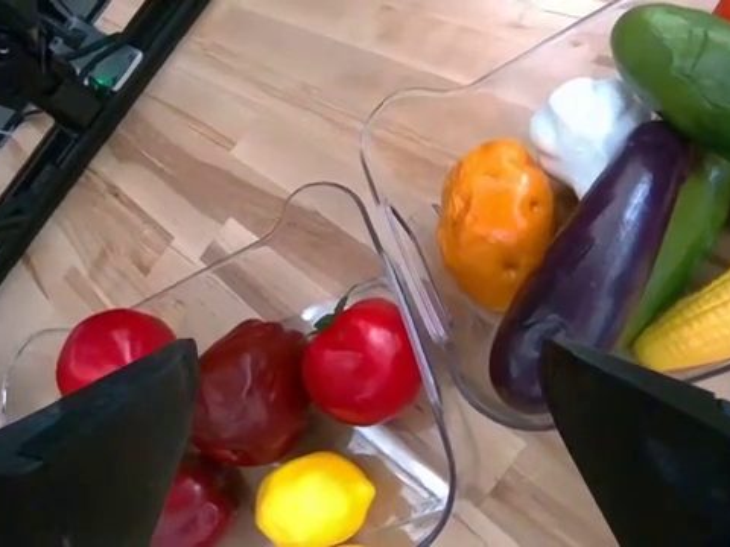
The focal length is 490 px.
Q: The point at (361, 76): more than 900mm from the lens or not?
A: No
Q: distance the point at (40, 41) and the point at (669, 508)
Give it in millimeters. A rough figure will do. Answer in a sentence.
A: The distance of the point at (40, 41) from the point at (669, 508) is about 536mm.
Q: Can you tell me which is farther away, the point at (669, 508) or the point at (40, 41)? Answer in a sentence.
A: Between the point at (669, 508) and the point at (40, 41), the more distant from the lens is the point at (40, 41).
Q: Guess how far the point at (546, 177) is from the lens. Give it in millimeters. A rough figure will do. Answer in a sentence.
A: Seen from the camera, the point at (546, 177) lies at a depth of 267mm.
Q: Judging from the image, how far is the point at (361, 76) from the point at (449, 268)? Give it in millimeters. A rough figure will do. Answer in a sentence.
A: The direct distance between the point at (361, 76) and the point at (449, 268) works out to 210mm.
Q: Quick one: depth of the point at (449, 268)? Give it in millimeters. A rough figure will do. Answer in a sentence.
A: The scene depth at the point at (449, 268) is 273mm.
Q: The point at (478, 225) — depth? Give it in millimeters. A rough figure will do. Answer in a sentence.
A: The point at (478, 225) sits 258mm from the camera.
